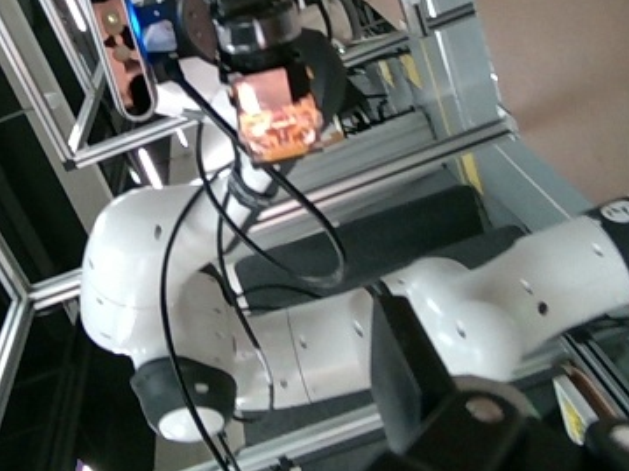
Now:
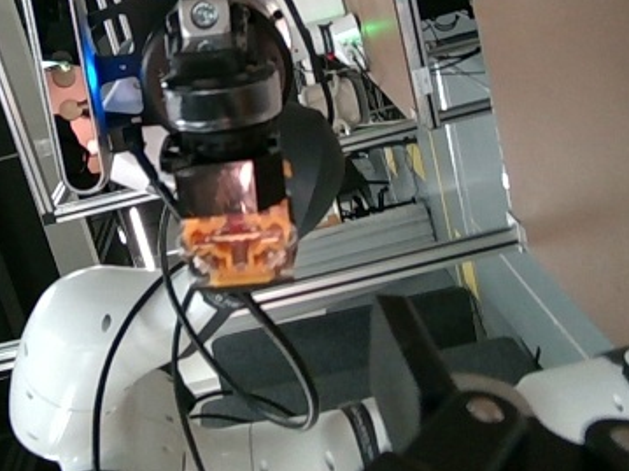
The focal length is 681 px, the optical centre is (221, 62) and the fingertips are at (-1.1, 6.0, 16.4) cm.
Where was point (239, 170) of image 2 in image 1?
[276, 76]
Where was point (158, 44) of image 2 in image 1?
out of view
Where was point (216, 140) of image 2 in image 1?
[258, 57]
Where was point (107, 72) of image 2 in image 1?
[144, 19]
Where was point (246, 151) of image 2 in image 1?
[279, 62]
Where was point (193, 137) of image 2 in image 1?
[241, 57]
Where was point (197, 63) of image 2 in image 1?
[238, 5]
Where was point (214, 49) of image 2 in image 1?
out of view
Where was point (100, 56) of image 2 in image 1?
[138, 7]
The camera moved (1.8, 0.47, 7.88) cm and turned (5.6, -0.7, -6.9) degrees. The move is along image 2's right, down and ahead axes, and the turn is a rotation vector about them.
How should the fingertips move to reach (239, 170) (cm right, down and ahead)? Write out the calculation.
In image 1: (276, 76)
Lens distortion: small
Without the rotation = (276, 76) rotated by (-5.6, 0.7, 6.9) degrees = (279, 150)
Parallax in x = 279 - 239 = 40 px
Pixels from centre = 279 - 221 = 58 px
Depth = (focal length * move right - pixels from centre * move ahead) / parallax = (681 * 1.8 - 58 * 7.88) / 40 = (1225.8 - 457.04) / 40 = 768.76 / 40 = 19.2 cm
Right of the camera = (x - centre x) * depth / focal length = (239 - 221) * 19.2 / 681 = 0.5 cm
Down from the camera = (y - centre y) * depth / focal length = (170 - 62) * 19.2 / 681 = 3.0 cm
From the fingertips = (right, down, depth) - fingertips = (0.5, 3.0, 19.2) - (-1.1, 6.0, 16.4) = (1.6, -3.0, 2.8) cm
Between the fingers? no
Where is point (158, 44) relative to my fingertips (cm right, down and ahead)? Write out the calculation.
In image 1: out of view, so can't triangulate
Estimated depth ~ 35.2 cm
Right of the camera = (x - centre x) * depth / focal length = (158 - 221) * 35.2 / 681 = -3.3 cm
Down from the camera = (y - centre y) * depth / focal length = (44 - 62) * 35.2 / 681 = -0.9 cm
From the fingertips = (right, down, depth) - fingertips = (-3.3, -0.9, 35.2) - (-1.1, 6.0, 16.4) = (-2.2, -6.9, 18.8) cm
Between the fingers? no
